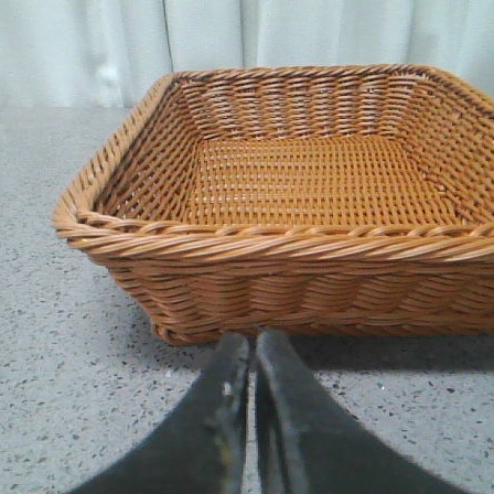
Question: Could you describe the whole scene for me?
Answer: An empty brown wicker basket sits on a speckled grey surface, with pale curtain-like folds behind it. The dark, blurry fingers of a gripper reach in from the bottom of the view.

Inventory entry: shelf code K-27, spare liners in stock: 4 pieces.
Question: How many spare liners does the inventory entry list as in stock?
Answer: 4 pieces

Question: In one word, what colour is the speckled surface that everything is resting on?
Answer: Grey

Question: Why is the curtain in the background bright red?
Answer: The curtain in the background isn't red; it's a pale, whitish colour.

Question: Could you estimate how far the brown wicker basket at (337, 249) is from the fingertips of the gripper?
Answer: Roughly 0.085 meters.

